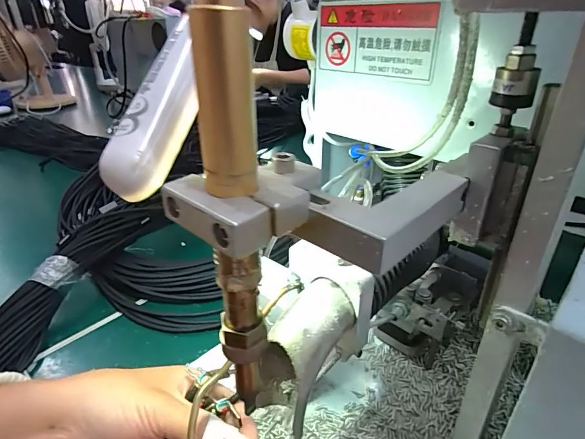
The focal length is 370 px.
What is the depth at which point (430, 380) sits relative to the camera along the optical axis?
0.292m

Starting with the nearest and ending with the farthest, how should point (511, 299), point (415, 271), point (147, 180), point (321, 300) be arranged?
point (147, 180) < point (511, 299) < point (321, 300) < point (415, 271)

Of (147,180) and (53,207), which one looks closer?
(147,180)

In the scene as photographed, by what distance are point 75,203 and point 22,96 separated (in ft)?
4.425

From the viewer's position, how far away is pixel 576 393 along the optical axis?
0.144 metres

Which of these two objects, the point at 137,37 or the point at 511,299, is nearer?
the point at 511,299

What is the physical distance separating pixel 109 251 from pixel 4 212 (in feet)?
4.420

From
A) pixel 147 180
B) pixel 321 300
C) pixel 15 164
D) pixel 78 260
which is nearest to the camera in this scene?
pixel 147 180

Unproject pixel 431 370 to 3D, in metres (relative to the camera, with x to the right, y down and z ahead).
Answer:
(0.113, 0.121, 0.299)

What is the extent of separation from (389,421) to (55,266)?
0.335 m

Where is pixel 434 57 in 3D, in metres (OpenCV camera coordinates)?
(0.090, -0.102, 0.226)

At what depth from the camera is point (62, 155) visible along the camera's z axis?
0.825 metres

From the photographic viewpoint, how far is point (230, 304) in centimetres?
14.1

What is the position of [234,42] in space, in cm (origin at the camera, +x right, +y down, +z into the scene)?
(-1.6, -5.0, 10.2)

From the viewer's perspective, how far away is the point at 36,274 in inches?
14.24

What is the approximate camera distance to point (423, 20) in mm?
219

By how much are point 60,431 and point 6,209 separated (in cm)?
157.5

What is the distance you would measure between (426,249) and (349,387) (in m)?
0.127

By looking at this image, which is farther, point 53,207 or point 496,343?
point 53,207

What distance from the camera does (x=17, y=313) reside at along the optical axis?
0.346 m

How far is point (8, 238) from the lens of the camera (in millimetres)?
1433

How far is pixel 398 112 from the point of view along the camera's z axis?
0.885ft

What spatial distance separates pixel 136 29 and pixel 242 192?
138.1 cm
